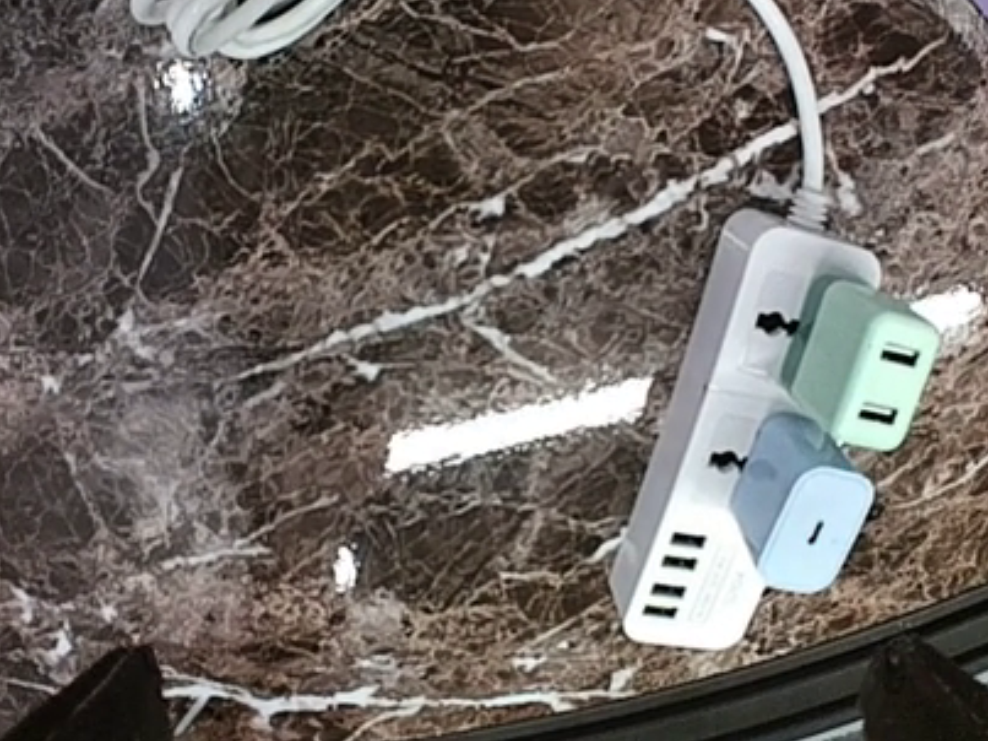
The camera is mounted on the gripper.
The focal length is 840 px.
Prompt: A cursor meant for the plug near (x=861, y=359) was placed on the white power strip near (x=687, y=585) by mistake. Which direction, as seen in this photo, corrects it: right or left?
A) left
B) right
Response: B

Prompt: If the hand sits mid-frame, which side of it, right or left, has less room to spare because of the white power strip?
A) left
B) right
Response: B

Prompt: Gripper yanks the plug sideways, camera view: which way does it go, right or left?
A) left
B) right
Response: A

